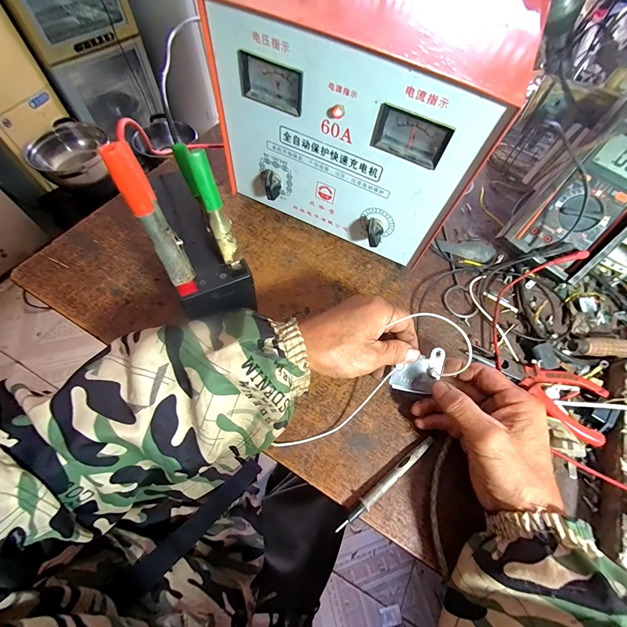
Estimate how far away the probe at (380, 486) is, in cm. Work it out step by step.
Edges: (431, 437), (336, 533)
True size ≈ 12.6 cm
Size in pixels = √((431 - 336)² + (533 - 437)²) = 135 px
Focal length ≈ 300 px
Depth = focal length × true size / size in pixels = 300 × 12.6 / 135 = 28.0 cm
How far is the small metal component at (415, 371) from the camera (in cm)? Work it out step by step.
Edges: (388, 383), (445, 356)
True size ≈ 6.3 cm
Size in pixels = √((445 - 388)² + (383 - 356)²) = 63 px
Depth = focal length × true size / size in pixels = 300 × 6.3 / 63 = 30.0 cm
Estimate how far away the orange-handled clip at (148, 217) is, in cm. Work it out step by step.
Edges: (109, 142), (194, 292)
True size ≈ 11.9 cm
Size in pixels = √((194 - 109)² + (292 - 142)²) = 172 px
Depth = focal length × true size / size in pixels = 300 × 11.9 / 172 = 20.8 cm
